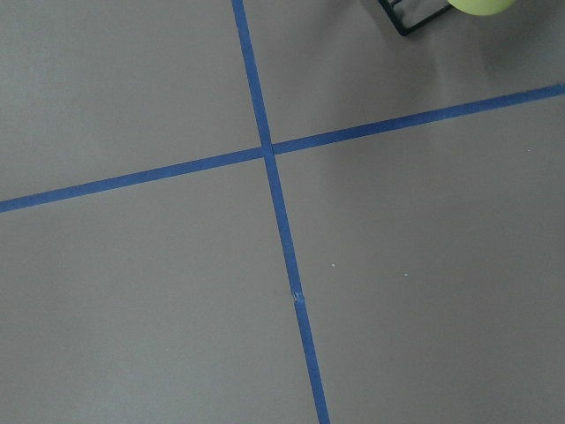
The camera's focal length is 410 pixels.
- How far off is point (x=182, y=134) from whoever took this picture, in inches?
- It's about 14.7 inches away.
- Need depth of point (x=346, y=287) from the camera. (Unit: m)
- It's 0.372 metres away.
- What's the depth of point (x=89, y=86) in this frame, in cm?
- 37.5 centimetres, roughly.
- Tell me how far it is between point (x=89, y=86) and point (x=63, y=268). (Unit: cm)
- Around 16.9 centimetres, point to point.
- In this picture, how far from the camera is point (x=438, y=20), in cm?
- Somewhere near 36.6 centimetres.
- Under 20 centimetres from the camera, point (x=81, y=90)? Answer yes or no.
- no
